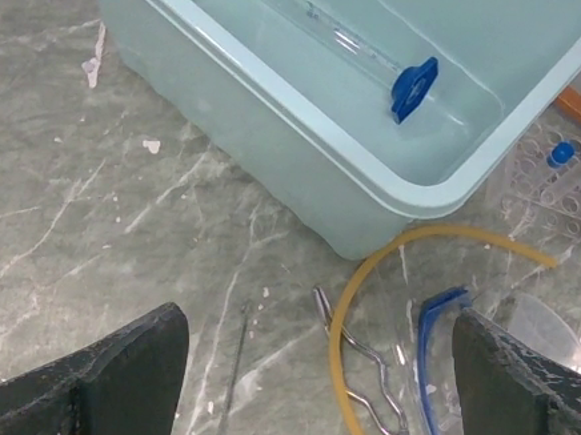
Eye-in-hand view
If the robot turns its camera a little to the left, does the blue cap at column 416, row 80 move toward the middle of the view? No
If you read the photo like a line of English text, does the blue cap at column 416, row 80 come after or before the middle? After
